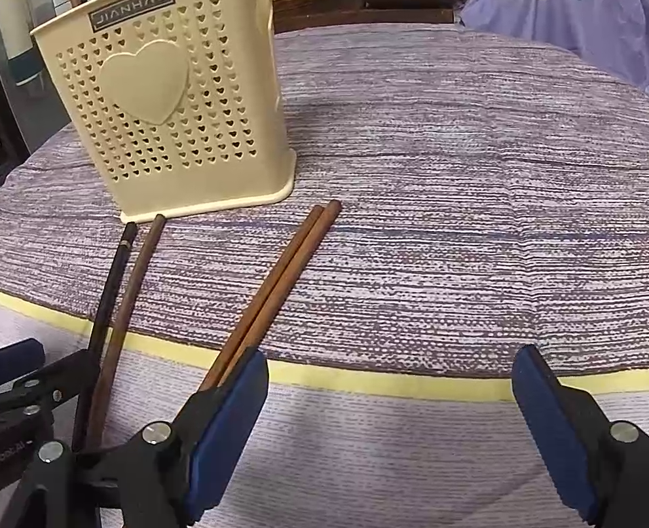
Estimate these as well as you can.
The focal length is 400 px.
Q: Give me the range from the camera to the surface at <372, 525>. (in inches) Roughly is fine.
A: 5 inches.
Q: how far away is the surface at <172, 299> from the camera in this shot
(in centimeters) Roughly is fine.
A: 21 centimeters.
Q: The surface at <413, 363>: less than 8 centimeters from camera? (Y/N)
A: N.
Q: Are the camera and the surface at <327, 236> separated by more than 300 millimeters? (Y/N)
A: N.
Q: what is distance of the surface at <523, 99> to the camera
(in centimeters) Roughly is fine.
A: 31 centimeters.
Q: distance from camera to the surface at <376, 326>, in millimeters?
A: 181 millimeters.
